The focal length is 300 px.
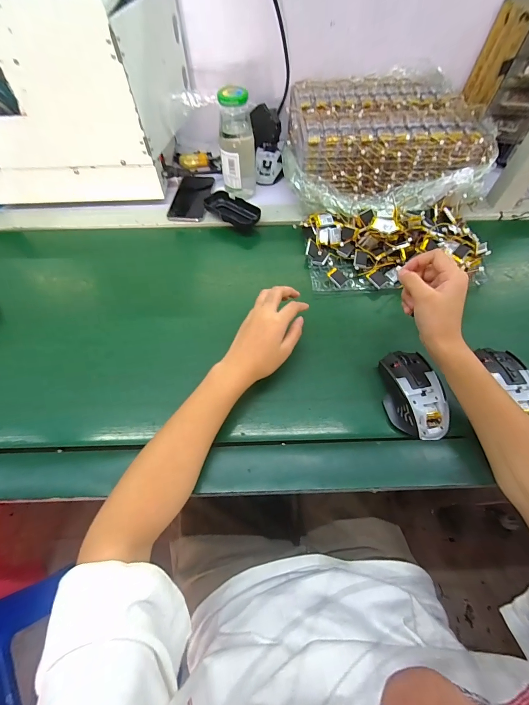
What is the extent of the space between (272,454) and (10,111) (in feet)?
2.29

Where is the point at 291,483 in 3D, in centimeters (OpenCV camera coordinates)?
(3.0, 14.7, 34.1)

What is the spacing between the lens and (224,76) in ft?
2.06

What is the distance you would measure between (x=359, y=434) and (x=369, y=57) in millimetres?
732

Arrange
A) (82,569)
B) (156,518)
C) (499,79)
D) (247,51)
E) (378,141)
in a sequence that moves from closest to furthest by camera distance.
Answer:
(82,569) → (156,518) → (378,141) → (499,79) → (247,51)

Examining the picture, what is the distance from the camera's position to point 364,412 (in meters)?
0.39

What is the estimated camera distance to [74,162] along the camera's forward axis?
0.54 metres

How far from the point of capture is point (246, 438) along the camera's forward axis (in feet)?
1.23

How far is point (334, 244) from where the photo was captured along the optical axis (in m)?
0.52

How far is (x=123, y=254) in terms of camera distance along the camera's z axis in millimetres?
673

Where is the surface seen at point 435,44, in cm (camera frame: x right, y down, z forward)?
(32.9, -59.2, 58.3)

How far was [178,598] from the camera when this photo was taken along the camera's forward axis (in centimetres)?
28.7

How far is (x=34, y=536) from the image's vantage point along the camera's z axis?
1.03 m

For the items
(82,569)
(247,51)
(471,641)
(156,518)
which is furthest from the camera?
(471,641)

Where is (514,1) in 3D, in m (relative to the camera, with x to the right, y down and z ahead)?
(0.433, -0.608, 0.525)

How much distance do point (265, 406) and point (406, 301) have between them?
0.725ft

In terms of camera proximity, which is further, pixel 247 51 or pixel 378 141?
pixel 247 51

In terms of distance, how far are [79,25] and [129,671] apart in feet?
2.22

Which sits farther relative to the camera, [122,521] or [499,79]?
[499,79]

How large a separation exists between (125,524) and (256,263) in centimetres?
62.8

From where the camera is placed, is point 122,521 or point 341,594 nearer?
point 122,521

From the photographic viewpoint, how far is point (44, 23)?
388mm

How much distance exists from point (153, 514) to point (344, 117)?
0.67 meters
